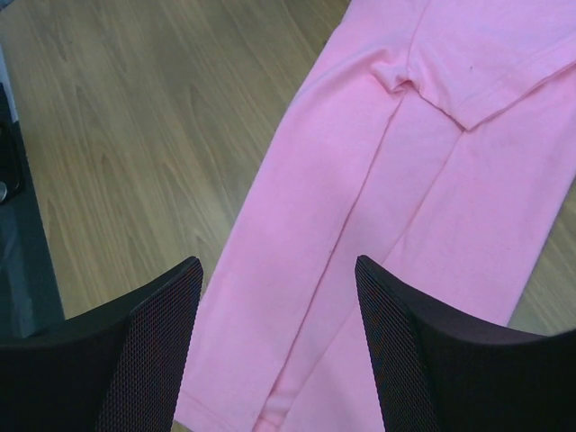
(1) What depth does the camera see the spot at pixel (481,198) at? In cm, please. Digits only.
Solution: 29
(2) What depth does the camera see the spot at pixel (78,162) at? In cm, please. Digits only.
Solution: 43
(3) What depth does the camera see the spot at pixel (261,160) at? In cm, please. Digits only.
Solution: 36
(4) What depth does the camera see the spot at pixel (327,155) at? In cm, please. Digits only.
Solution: 33
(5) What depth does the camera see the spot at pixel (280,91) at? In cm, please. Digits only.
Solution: 37
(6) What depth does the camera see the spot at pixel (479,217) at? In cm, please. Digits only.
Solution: 28
